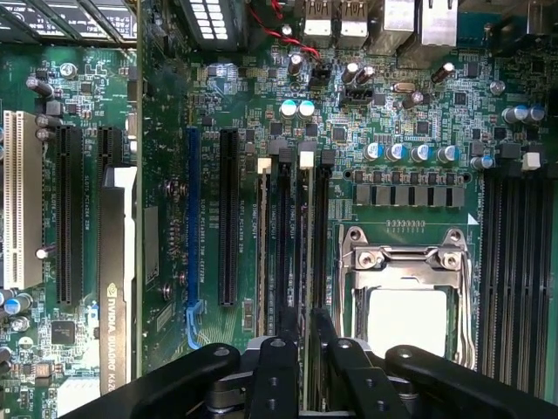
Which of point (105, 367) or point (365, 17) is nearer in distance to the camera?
point (105, 367)

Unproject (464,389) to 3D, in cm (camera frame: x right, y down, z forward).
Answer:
(4.6, 4.4, 8.4)

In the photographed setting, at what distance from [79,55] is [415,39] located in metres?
0.17

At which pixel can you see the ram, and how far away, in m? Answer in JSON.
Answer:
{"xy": [305, 245], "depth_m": 0.181}

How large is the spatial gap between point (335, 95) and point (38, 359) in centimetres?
21.1

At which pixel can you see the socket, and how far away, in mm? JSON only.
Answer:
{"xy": [405, 298], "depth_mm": 181}

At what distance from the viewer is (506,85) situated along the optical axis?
7.38 inches

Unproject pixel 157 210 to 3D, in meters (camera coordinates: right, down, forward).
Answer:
(-0.044, -0.001, 0.125)

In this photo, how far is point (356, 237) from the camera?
0.18m

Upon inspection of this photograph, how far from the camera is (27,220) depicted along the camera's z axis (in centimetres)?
16.6

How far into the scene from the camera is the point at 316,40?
171 millimetres

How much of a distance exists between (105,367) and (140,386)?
37 millimetres

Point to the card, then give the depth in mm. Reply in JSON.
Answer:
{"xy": [118, 289], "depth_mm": 112}

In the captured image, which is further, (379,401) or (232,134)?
(232,134)

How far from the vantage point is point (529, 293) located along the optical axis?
0.19 metres

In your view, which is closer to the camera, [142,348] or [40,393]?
[142,348]

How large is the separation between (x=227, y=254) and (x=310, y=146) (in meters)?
0.07

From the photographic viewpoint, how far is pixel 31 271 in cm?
16.8

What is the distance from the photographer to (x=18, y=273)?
0.16 metres

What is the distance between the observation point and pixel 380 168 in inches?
7.27
